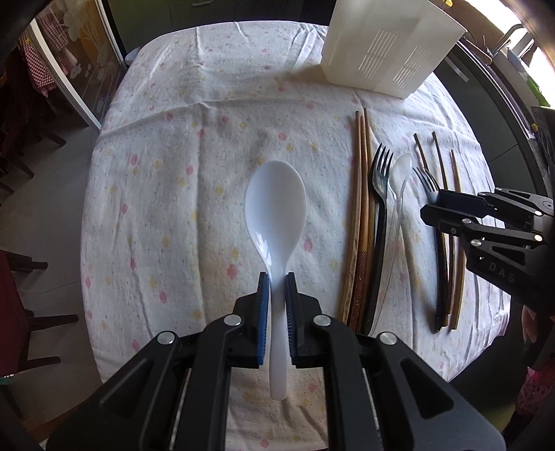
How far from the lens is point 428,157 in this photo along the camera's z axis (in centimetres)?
20.2

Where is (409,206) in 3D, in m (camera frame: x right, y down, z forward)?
(0.132, -0.021, 0.181)

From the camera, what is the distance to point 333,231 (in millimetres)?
166

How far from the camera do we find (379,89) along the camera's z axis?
0.211 meters

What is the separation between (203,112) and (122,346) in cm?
22.8

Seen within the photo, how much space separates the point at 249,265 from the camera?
0.504 ft

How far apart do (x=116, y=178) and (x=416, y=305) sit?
1.012 feet

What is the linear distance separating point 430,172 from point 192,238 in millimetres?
258

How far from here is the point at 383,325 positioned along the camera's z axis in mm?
153

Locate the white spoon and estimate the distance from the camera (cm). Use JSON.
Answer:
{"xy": [276, 212], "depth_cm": 13.6}

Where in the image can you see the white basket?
(389, 45)

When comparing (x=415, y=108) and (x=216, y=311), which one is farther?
(x=415, y=108)

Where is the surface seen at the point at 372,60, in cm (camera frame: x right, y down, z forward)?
(10.8, -18.5, 16.5)

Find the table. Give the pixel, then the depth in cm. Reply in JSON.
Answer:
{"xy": [173, 139], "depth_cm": 17.1}

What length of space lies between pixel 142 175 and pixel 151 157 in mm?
19

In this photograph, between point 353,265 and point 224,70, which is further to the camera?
point 224,70

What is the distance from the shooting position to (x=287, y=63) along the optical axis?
211mm

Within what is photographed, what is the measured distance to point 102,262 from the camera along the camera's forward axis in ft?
0.457

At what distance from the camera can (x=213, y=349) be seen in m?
0.062

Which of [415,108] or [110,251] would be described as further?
[415,108]
